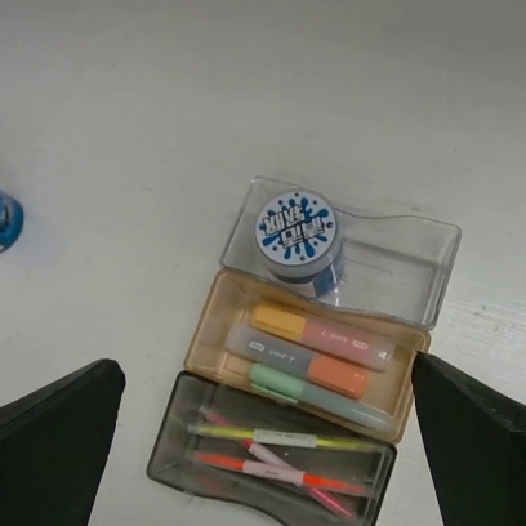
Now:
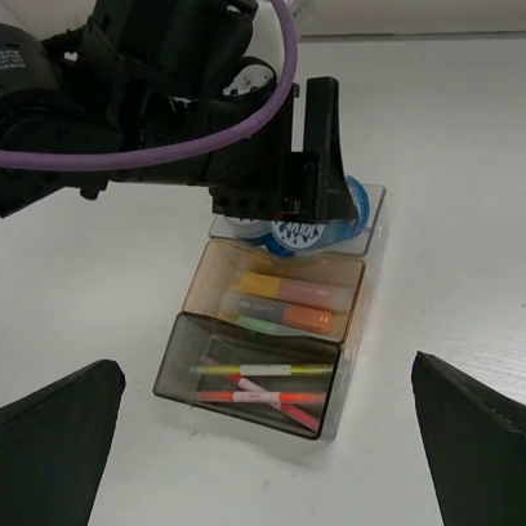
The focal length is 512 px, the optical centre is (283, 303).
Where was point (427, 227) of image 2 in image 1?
[491, 269]
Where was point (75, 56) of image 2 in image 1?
moved
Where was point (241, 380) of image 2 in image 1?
[254, 446]
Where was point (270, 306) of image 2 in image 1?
[291, 353]
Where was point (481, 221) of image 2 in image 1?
out of view
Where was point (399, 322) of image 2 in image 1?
hidden
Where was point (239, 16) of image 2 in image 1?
moved
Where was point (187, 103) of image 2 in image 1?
moved
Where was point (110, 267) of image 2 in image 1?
[75, 262]
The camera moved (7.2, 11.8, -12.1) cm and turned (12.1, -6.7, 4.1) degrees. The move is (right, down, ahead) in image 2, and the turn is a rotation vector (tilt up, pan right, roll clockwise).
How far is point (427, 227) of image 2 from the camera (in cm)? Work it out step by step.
Match in image 1: (491, 269)
Lens distortion: small
Without the rotation = (491, 269) rotated by (-12.1, 6.7, -4.1) degrees = (567, 361)
Parallax in x = 567 − 427 = 140 px
Pixels from centre = 567 − 283 = 284 px
Depth = (focal length × move right − pixels from centre × move ahead) / parallax = (512 × 7.2 − 284 × (-12.1)) / 140 = (3686.4 − (-3436.4)) / 140 = 7122.8 / 140 = 50.9 cm
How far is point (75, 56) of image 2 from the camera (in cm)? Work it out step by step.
Match in image 1: it moved, so can't triangulate
Depth ≈ 25.4 cm
